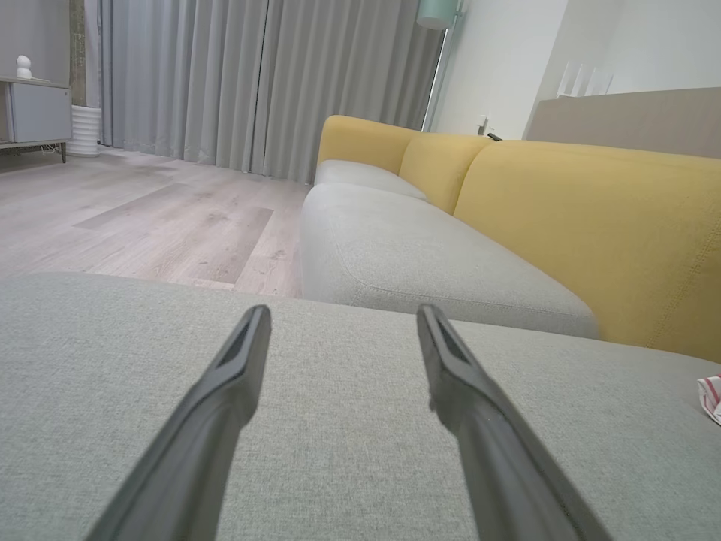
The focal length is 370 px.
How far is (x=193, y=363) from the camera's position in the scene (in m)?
0.276

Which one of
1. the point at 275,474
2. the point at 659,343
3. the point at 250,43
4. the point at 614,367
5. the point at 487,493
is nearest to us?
the point at 487,493

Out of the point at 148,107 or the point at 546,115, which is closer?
the point at 546,115

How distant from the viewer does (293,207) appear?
2577 mm

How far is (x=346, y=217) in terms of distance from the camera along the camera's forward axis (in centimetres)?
99.6

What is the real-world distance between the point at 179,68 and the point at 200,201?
1824 mm

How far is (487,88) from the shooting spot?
2.350 meters

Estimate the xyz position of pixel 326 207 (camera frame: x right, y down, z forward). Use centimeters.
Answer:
(-10.7, -19.4, 114.5)

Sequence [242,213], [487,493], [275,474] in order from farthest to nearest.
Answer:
[242,213], [275,474], [487,493]

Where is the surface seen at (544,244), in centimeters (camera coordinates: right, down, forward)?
(51.0, -7.2, 105.0)

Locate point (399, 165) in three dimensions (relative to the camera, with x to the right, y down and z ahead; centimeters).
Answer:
(28.6, -78.9, 282.5)

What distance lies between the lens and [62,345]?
267 mm

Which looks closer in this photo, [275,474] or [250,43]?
[275,474]

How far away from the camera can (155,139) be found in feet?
10.973

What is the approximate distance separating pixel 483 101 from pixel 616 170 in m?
1.723

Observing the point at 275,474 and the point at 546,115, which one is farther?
the point at 546,115

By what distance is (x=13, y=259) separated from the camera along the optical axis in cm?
106.9

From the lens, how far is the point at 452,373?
79 millimetres

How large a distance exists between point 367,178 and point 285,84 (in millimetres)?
1907

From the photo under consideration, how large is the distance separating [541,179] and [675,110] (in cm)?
42.5

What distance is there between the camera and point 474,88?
256.0cm

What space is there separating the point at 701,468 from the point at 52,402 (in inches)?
18.73

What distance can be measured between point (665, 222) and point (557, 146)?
554 mm
